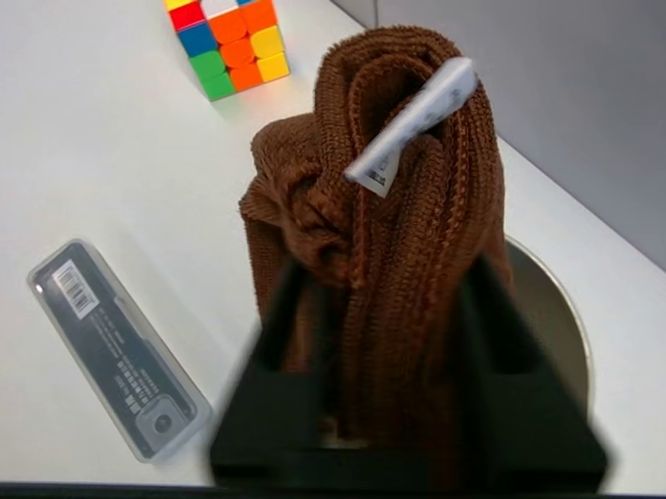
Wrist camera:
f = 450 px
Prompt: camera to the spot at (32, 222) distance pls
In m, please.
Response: 0.278 meters

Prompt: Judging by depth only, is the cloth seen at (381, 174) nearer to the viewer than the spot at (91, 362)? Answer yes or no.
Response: Yes

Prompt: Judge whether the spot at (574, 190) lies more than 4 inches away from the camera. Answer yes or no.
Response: Yes

